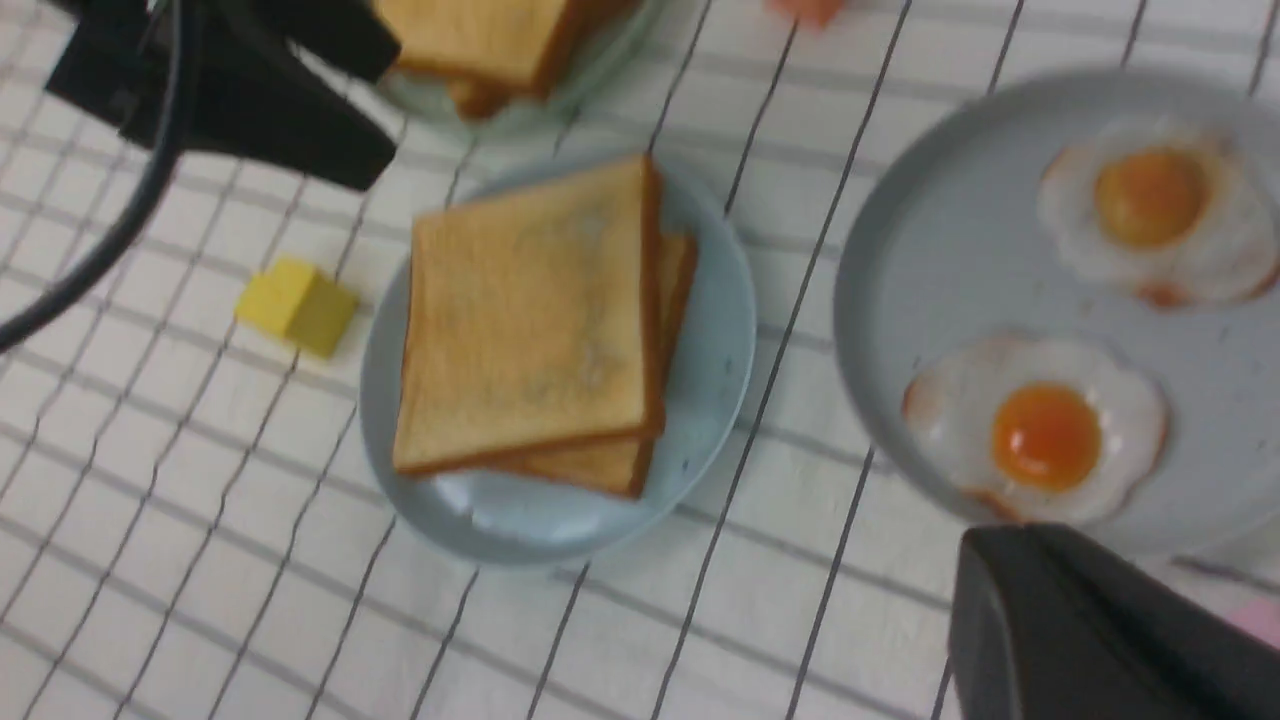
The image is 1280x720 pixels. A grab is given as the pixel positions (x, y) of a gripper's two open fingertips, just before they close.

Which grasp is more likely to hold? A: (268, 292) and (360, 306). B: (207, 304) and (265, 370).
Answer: A

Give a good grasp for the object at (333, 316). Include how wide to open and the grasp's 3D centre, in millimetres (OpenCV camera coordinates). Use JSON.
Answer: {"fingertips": [[283, 372], [332, 261]], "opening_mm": 61, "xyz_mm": [-176, -30, 456]}

